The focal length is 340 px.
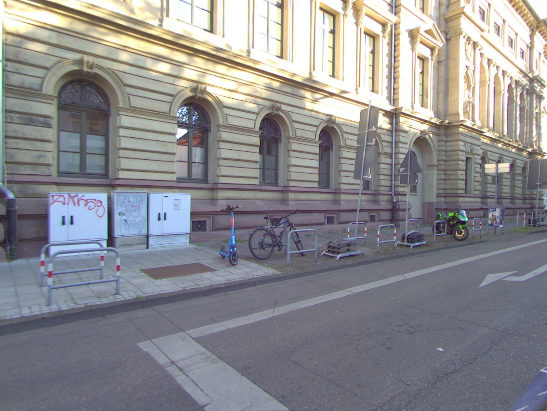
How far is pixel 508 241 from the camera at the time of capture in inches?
509

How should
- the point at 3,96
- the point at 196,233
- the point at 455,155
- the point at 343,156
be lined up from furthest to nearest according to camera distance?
the point at 455,155
the point at 343,156
the point at 196,233
the point at 3,96

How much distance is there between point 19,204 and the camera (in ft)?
24.5

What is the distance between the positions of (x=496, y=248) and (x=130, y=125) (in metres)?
11.7

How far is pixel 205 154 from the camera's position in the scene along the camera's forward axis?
11173 millimetres

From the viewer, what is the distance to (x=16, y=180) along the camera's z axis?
24.7 ft

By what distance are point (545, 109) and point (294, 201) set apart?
34.5 m

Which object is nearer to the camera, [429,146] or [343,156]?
[343,156]

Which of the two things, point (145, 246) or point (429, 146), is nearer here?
point (145, 246)

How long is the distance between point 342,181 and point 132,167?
28.6 ft

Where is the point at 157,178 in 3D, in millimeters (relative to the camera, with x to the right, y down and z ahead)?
(-3248, -732, 9552)

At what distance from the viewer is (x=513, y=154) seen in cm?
2572

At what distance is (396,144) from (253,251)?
1198 centimetres

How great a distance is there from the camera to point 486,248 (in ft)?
35.3

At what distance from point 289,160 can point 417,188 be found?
1017cm

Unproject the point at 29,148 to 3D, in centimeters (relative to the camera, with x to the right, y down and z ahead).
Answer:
(-548, -123, 772)

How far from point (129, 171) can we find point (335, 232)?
26.7 feet

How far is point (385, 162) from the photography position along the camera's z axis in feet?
54.7

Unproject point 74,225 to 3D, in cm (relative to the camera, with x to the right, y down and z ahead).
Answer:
(-449, 44, 775)

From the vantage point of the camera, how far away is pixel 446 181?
1968cm

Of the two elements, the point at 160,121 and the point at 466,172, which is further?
the point at 466,172

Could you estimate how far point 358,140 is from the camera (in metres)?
9.30

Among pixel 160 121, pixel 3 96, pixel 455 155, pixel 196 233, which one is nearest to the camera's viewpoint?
pixel 3 96
